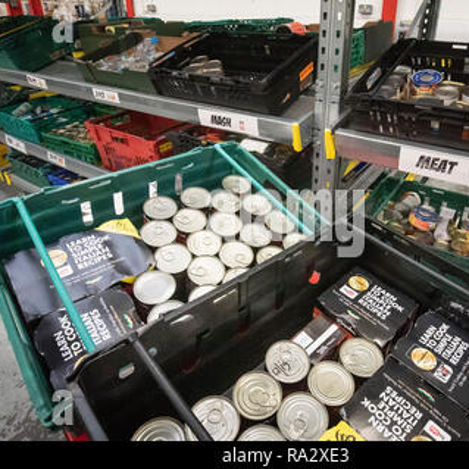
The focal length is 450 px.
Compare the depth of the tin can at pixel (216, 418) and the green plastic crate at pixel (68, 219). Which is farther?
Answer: the green plastic crate
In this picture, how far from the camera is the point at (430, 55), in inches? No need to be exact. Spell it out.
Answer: thirty-nine inches
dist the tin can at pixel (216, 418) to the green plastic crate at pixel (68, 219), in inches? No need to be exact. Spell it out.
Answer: twenty inches
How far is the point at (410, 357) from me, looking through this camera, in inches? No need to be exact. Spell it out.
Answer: twenty-seven inches
